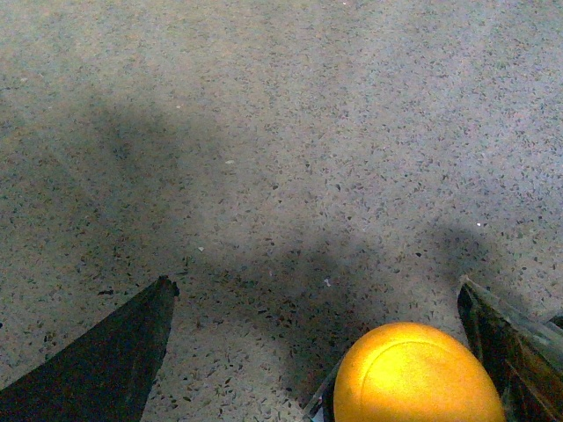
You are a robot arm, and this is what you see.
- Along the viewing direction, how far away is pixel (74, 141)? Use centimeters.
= 20.2
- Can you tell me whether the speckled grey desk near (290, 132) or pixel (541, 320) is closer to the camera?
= pixel (541, 320)
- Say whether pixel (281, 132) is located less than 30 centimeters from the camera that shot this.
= yes
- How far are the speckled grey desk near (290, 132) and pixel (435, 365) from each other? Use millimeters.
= 158
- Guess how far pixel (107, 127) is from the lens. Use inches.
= 8.2
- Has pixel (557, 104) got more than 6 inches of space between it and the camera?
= yes
